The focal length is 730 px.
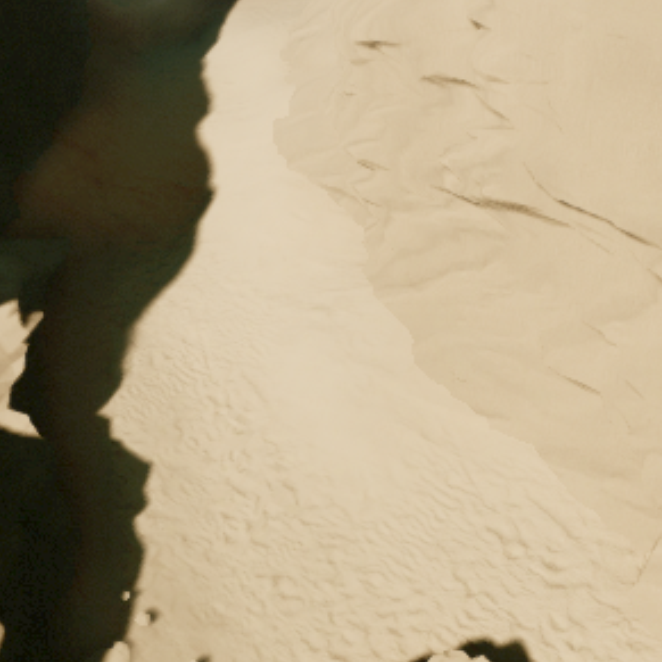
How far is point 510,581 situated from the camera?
15.7m

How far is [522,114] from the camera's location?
15.0m

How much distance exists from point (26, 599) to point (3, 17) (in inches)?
787

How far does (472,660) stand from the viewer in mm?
13803

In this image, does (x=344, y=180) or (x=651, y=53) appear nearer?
(x=651, y=53)

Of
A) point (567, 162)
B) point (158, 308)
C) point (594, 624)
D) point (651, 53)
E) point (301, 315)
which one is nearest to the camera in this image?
point (651, 53)

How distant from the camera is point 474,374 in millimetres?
17574

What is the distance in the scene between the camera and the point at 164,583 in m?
16.2

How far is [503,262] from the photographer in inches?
678

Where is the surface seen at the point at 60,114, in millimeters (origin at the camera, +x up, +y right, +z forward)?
(8551, -10681, 26607)

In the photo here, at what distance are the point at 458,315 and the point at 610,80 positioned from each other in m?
6.56

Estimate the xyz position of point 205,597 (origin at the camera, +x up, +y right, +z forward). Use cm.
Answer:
(-549, -277, 1617)

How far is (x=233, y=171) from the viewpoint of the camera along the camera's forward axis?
25128 mm

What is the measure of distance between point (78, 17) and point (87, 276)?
1110 cm

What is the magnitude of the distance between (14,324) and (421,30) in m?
12.2

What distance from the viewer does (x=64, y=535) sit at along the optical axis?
1605cm

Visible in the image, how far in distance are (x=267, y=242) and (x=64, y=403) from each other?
308 inches

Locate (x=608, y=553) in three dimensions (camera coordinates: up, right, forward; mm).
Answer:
(-3992, 4965, 15941)

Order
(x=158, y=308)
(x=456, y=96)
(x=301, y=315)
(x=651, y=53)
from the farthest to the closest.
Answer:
1. (x=158, y=308)
2. (x=301, y=315)
3. (x=456, y=96)
4. (x=651, y=53)

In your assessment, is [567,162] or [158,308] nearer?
[567,162]

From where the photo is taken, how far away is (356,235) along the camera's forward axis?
2166 cm

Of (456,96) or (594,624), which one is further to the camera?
(456,96)

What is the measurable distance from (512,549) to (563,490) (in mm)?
1674
